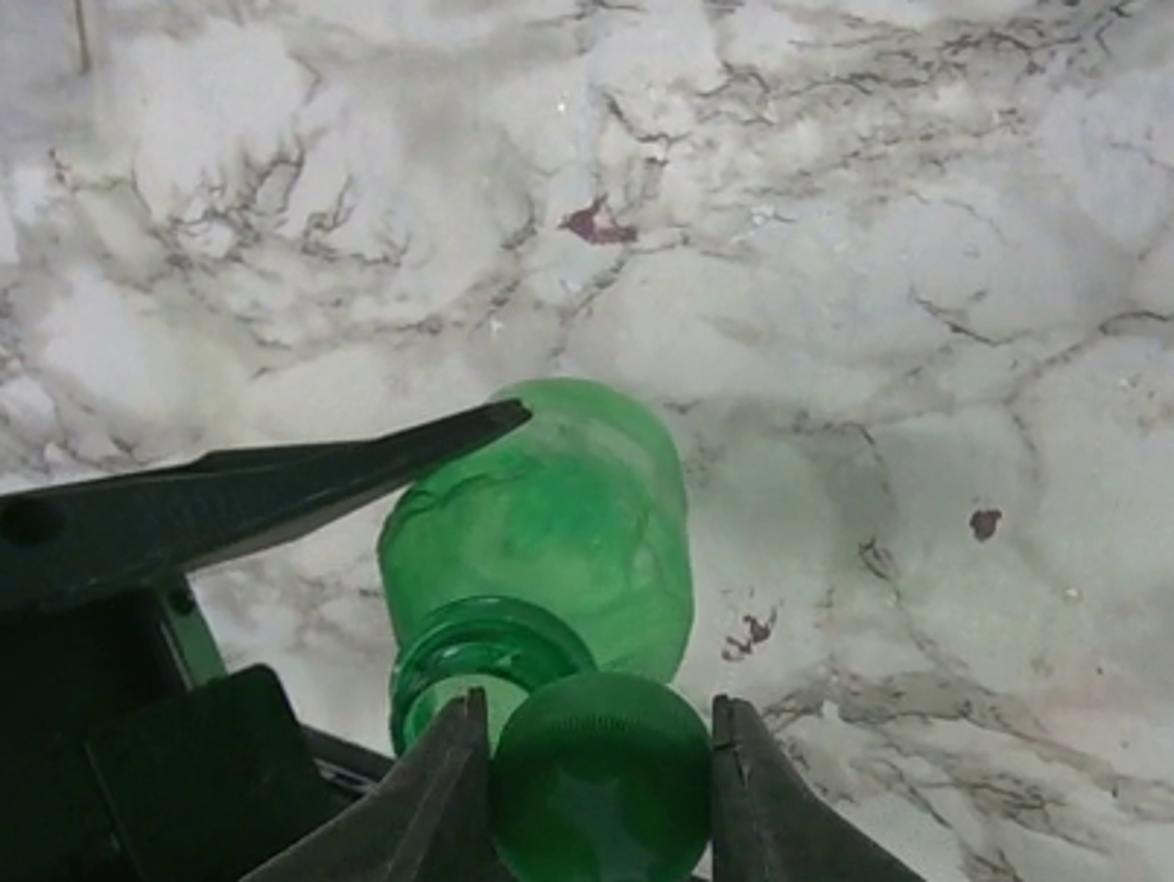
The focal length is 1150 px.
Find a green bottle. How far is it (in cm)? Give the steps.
Pixel: (538, 559)
Endpoints: (385, 573), (688, 548)
Size in the image = √((688 − 385)² + (573 − 548)²) = 304 px
Actual size ≈ 5.5 cm
Depth = focal length × actual size ÷ size in the image = 1150 × 5.5 ÷ 304 = 20.8 cm
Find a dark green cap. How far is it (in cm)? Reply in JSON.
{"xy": [603, 757], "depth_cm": 13.9}
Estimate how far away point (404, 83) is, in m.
0.375
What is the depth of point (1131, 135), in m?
0.271
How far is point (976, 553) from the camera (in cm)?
31.5
